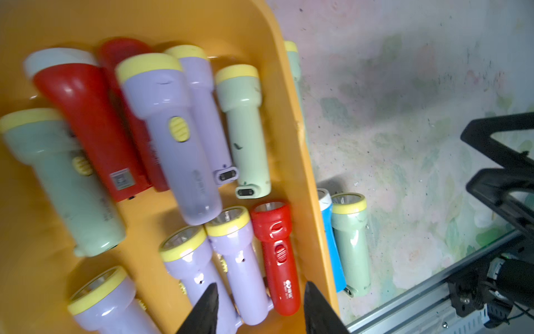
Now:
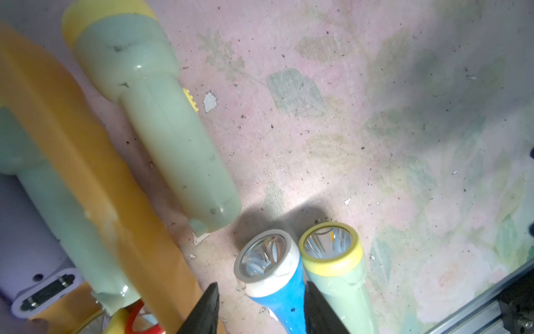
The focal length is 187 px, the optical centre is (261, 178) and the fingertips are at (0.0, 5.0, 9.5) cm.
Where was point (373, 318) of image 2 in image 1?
[368, 259]
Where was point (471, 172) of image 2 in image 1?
[430, 183]
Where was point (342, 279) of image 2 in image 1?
[354, 216]
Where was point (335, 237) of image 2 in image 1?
[349, 197]
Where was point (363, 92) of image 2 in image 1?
[371, 119]
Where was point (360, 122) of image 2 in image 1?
[368, 136]
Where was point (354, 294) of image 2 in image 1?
[360, 231]
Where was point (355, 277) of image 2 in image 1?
[362, 217]
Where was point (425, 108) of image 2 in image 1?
[405, 137]
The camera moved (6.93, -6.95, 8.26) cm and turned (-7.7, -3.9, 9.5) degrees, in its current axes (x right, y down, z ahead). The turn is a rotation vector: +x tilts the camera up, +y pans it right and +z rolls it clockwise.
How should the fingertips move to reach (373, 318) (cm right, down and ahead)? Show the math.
Match in image 1: (368, 259)
Lens distortion: small
Without the rotation = (368, 259) rotated by (7.7, 3.9, -9.5) degrees = (391, 214)
Disparity in y = 214 - 318 = -104 px
Pixels from centre = 214 - 178 = 36 px
Depth = (focal length · move down - pixels from centre · move ahead) / disparity = (187 · (-6.95) - 36 · 8.26) / (-104) = (-1299.65 - 297.36) / (-104) = -1597.01 / (-104) = 15.4 cm
Right of the camera ≈ 9.3 cm
Down from the camera ≈ 10.8 cm
From the fingertips = (right, down, depth) - fingertips = (9.3, 10.8, 15.4) - (0.0, 5.0, 9.5) = (9.3, 5.8, 5.9) cm
Would closing now pinch that exact spot? no
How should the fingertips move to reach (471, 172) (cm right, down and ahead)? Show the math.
Match in image 1: (430, 183)
Lens distortion: small
Without the rotation = (430, 183) rotated by (7.7, 3.9, -9.5) degrees = (454, 126)
Disparity in y = 126 - 172 = -46 px
Pixels from centre = 126 - 178 = -52 px
Depth = (focal length · move down - pixels from centre · move ahead) / disparity = (187 · (-6.95) - (-52) · 8.26) / (-46) = (-1299.65 - (-429.52)) / (-46) = -870.13 / (-46) = 18.9 cm
Right of the camera = (x - centre x) · depth / focal length = (471 - 261) · 18.9 / 187 = 21.2 cm
Down from the camera = (y - centre y) · depth / focal length = (172 - 178) · 18.9 / 187 = -0.6 cm
From the fingertips = (right, down, depth) - fingertips = (21.2, -0.6, 18.9) - (0.0, 5.0, 9.5) = (21.2, -5.6, 9.4) cm
Would closing now pinch that exact spot? no
